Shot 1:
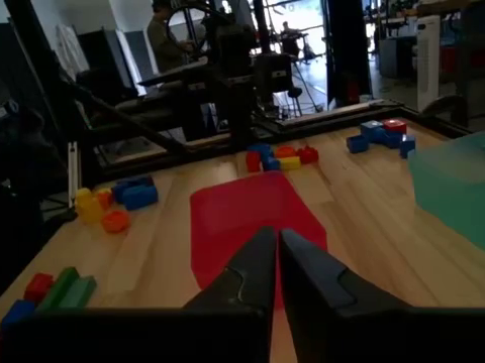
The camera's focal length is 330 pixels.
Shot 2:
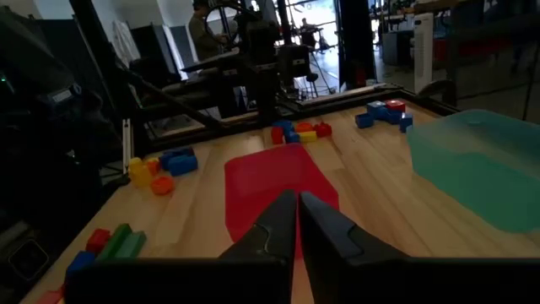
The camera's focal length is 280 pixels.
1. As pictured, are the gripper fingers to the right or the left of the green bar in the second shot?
right
